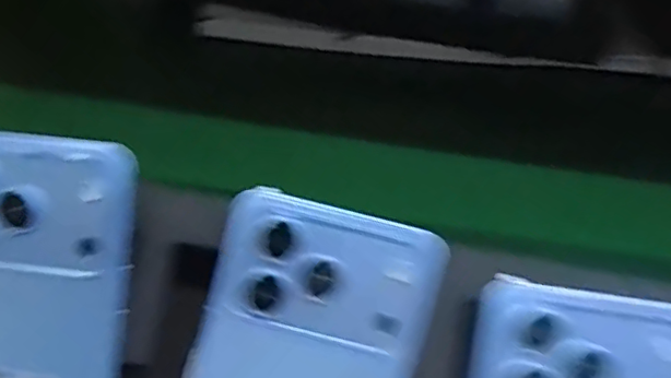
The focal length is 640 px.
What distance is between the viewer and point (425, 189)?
62.1 centimetres

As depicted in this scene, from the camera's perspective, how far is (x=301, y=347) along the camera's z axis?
0.24 meters

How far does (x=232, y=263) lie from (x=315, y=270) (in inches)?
1.22

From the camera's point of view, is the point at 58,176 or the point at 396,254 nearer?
the point at 58,176

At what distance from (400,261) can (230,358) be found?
0.239 feet

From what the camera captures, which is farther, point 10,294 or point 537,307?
point 537,307

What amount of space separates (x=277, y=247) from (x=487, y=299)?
0.08 metres

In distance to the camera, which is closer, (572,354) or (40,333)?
(40,333)

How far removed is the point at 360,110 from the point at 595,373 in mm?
562

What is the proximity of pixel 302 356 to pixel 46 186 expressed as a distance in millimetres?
114

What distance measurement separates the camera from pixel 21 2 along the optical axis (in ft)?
2.39

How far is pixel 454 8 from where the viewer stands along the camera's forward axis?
74.8 centimetres

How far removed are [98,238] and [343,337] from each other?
0.321 feet

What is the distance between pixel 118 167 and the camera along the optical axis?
222 millimetres

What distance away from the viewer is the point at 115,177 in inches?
8.69

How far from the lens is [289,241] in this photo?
0.23 m

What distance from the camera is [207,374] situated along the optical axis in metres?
0.23

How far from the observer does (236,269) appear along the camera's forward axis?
233 millimetres

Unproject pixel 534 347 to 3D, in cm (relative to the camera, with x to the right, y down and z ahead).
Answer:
(7.0, 5.9, 24.4)

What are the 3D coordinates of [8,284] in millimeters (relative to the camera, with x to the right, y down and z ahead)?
(-122, 35, 217)

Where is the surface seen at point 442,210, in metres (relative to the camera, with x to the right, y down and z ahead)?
(0.094, 0.022, 0.620)
